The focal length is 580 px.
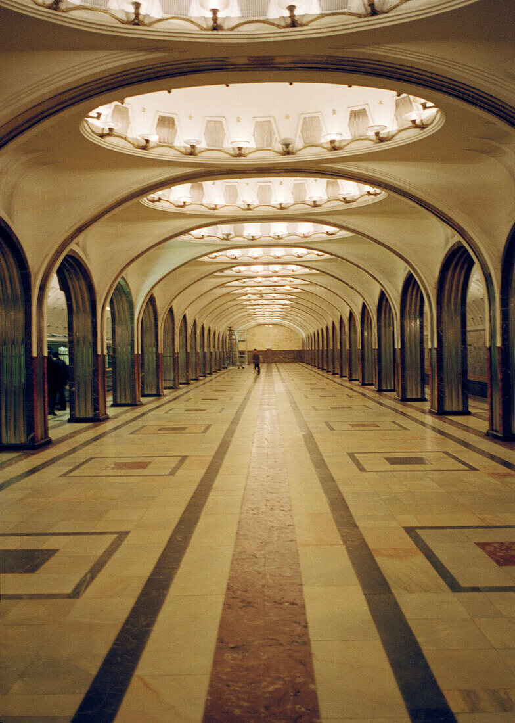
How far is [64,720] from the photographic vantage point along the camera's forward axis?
2246mm

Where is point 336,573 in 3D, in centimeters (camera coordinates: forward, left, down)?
(362, -49, 132)

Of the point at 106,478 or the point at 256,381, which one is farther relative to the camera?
the point at 256,381

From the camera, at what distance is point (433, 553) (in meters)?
3.93

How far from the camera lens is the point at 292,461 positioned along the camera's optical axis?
711cm

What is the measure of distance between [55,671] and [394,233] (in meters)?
11.4

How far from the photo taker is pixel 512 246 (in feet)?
27.8

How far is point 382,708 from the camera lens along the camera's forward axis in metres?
2.30

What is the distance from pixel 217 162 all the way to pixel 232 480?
16.0 ft

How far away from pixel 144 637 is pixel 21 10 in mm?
4415

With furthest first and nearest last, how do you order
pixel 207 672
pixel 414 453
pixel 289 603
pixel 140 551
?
pixel 414 453
pixel 140 551
pixel 289 603
pixel 207 672

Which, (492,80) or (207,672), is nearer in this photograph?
(207,672)

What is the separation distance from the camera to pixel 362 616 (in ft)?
9.98

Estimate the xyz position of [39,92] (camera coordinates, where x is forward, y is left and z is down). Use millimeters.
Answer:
(5117, 1915, -2365)

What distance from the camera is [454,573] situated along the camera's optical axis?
3592 mm

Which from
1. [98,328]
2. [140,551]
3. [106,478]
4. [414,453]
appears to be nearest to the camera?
[140,551]

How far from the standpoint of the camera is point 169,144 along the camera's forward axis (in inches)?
332

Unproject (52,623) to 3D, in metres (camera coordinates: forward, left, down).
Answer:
(3.05, 1.07, 1.37)

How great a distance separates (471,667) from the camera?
2.56 meters

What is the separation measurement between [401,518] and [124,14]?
471cm

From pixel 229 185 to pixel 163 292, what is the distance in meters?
6.70

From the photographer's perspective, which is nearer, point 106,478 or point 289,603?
point 289,603

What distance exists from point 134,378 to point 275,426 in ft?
18.7
